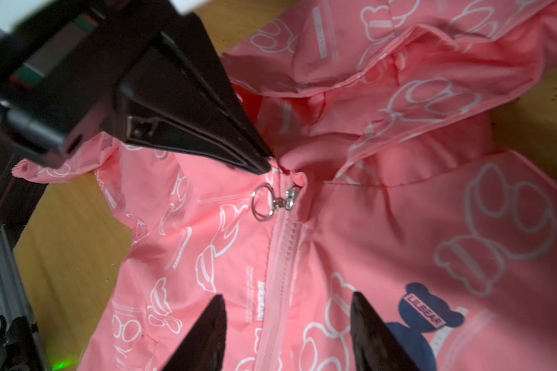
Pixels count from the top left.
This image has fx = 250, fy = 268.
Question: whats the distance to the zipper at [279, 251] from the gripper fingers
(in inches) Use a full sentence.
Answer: The gap from the gripper tips to the zipper at [279, 251] is around 2.4 inches.

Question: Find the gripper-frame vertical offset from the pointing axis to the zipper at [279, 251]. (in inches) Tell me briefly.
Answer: Shift 1.1 inches down.

